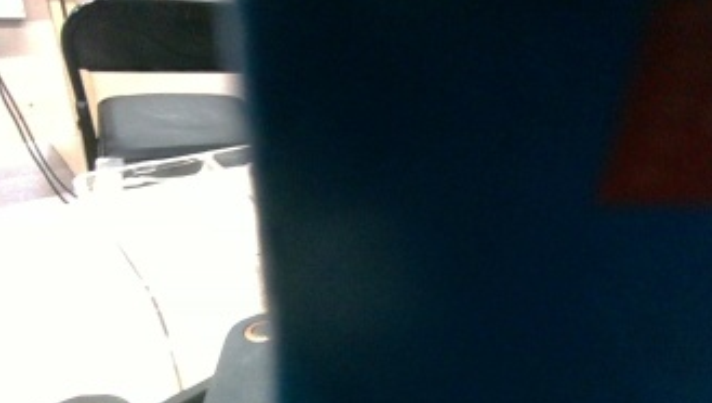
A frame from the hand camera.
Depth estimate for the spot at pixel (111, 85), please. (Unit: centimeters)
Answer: 136.6 cm
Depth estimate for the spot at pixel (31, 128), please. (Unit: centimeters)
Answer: 142.3 cm
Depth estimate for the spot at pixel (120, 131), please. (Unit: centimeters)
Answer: 117.8 cm
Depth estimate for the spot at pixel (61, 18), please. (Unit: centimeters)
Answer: 134.8 cm
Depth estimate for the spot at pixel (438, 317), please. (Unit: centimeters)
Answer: 4.8 cm
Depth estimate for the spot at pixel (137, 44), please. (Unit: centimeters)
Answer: 100.9 cm
